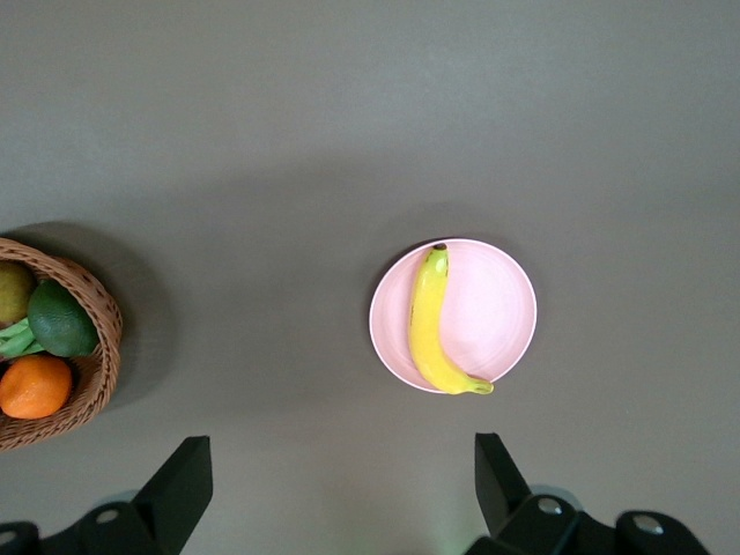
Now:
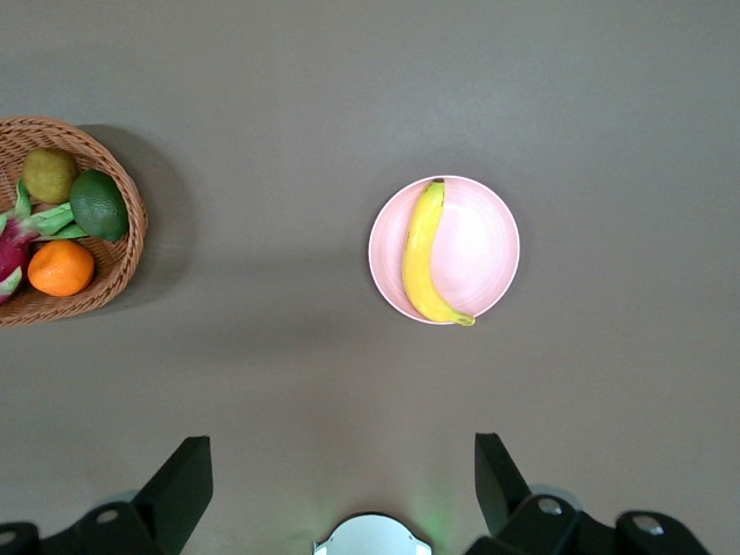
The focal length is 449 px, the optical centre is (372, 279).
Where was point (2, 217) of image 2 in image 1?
out of view
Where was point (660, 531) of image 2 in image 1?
on the gripper
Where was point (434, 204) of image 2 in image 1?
[437, 272]
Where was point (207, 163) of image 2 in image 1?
[176, 250]
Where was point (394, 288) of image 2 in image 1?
[401, 358]
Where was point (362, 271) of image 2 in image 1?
[364, 342]
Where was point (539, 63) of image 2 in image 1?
[544, 95]
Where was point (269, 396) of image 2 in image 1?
[283, 474]
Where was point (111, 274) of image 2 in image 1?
[91, 386]
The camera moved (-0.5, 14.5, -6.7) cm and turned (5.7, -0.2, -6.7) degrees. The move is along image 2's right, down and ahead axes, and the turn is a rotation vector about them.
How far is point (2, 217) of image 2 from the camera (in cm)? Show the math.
Same point in image 1: out of view, so can't triangulate
Estimated depth ≈ 52.3 cm
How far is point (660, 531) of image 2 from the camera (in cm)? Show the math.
Same point in image 1: it moves with the camera, so can't triangulate
Estimated depth ≈ 9.1 cm
